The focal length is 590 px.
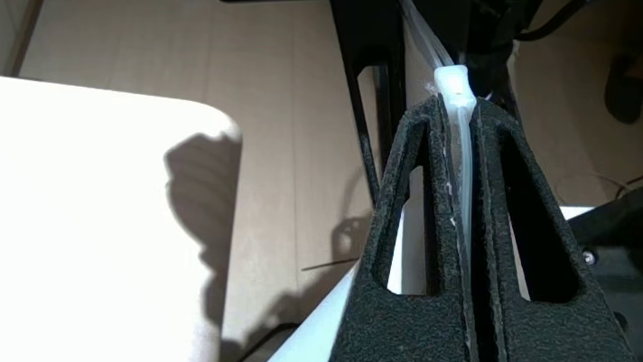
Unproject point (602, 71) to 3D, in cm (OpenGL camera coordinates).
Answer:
(85.3, 32.9, -167.2)

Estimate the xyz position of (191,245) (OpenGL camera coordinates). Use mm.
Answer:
(-77, -38, -373)

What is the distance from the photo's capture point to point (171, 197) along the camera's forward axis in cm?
38.5

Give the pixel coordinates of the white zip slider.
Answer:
(454, 82)

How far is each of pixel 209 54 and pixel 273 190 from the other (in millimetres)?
387

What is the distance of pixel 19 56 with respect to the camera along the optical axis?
1325mm

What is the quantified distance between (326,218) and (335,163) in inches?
5.43

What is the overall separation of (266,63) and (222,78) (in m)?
0.12

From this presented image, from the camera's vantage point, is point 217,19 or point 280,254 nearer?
point 280,254

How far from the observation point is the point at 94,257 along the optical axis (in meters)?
0.36

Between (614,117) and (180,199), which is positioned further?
(614,117)

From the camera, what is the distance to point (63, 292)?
34.2 cm

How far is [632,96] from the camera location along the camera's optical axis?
5.133 ft

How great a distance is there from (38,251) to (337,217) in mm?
922

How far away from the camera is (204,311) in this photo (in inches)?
14.14

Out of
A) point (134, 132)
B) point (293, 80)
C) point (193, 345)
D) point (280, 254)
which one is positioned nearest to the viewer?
point (193, 345)

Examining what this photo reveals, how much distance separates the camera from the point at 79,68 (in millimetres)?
1321

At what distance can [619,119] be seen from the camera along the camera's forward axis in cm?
157.4
